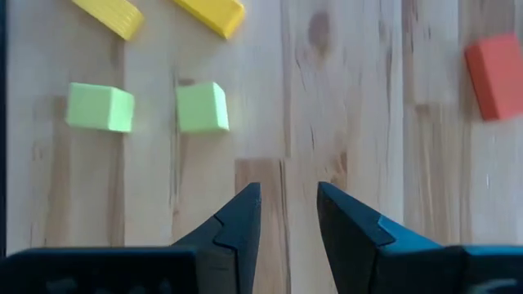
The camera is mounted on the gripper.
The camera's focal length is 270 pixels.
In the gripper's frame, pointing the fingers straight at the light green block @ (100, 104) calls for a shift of 12.3 cm to the left and 2.1 cm up.
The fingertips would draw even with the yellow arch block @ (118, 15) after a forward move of 11.9 cm.
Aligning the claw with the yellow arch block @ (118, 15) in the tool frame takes 11.9 cm to the left and 7.9 cm up.
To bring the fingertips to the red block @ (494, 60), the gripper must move 15.6 cm to the right, 4.9 cm up and 10.7 cm forward.
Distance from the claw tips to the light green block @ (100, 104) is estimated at 14.9 cm.
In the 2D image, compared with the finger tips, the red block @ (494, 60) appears higher.
